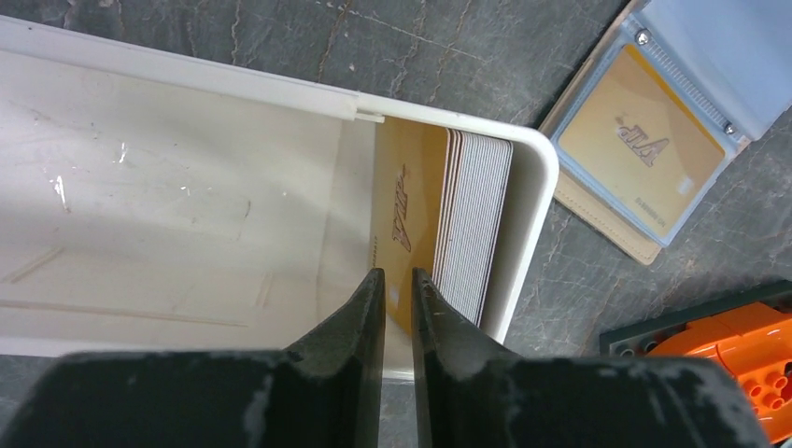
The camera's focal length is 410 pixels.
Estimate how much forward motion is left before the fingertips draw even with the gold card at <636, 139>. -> Around 6.9 centimeters forward.
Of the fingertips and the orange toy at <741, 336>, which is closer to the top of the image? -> The fingertips are closer to the top edge than the orange toy at <741, 336>.
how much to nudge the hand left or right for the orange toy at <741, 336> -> From here, 18.9 centimeters right.
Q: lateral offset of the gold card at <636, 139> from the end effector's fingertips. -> Approximately 11.2 centimeters right.
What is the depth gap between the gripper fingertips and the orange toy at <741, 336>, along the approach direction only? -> Estimated 1.1 centimeters.
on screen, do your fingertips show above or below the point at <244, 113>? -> In the image, the fingertips are below the point at <244, 113>.
